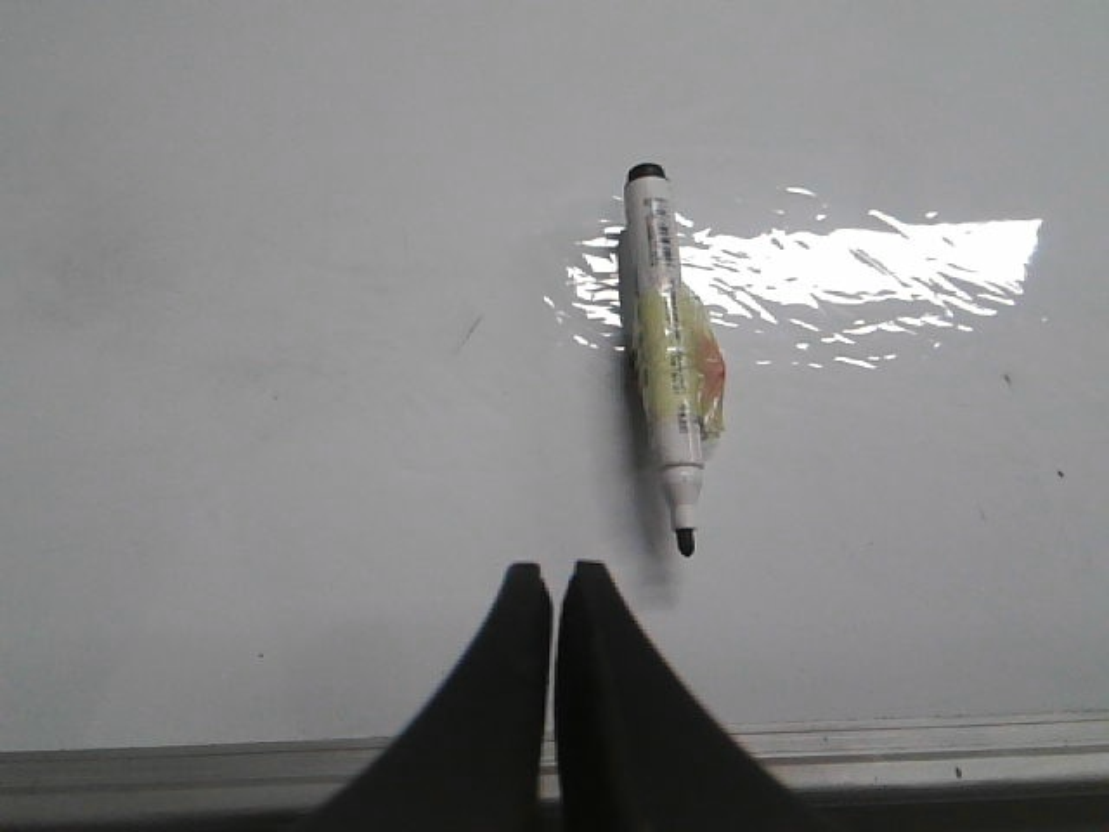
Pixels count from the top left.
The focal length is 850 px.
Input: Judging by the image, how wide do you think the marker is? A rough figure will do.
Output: Maybe 17 mm.
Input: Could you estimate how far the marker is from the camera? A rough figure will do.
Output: Roughly 271 mm from the viewpoint.
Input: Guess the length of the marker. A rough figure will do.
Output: It measures roughly 126 mm.
